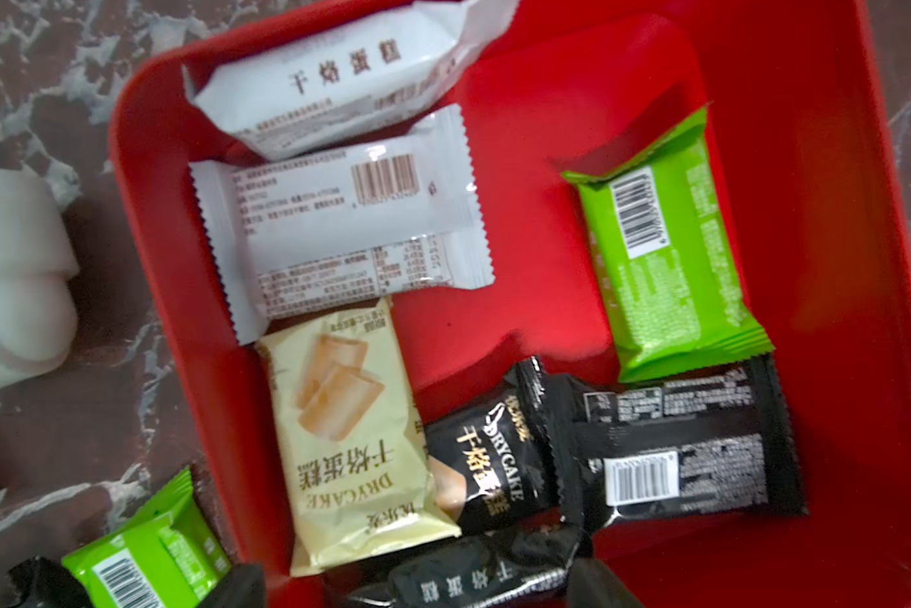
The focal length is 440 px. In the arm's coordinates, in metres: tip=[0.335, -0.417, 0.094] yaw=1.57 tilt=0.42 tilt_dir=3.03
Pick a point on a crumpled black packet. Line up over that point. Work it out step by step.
Crumpled black packet: at (462, 586)
Spot straight below the gripper: (409, 500)
Error right in the image ~ 0.017 m
Error up in the image ~ -0.026 m
Image right, in the arm's axes = (cos(yaw), sin(yaw)) = (cos(1.57), sin(1.57)) = (0.001, 1.000)
Image up, in the arm's axes = (-sin(yaw), cos(yaw)) = (-1.000, 0.001)
Move = error right * image right + error up * image up = 0.017 * (0.001, 1.000) + (-0.026) * (-1.000, 0.001) = (0.026, 0.017) m
Target = tip + move = (0.335, -0.417) + (0.026, 0.017) = (0.361, -0.400) m
Length of the move = sqrt(0.026**2 + 0.017**2) = 0.031 m
Lined up before the move (within 0.02 m)? 0.031 >= 0.02, so no
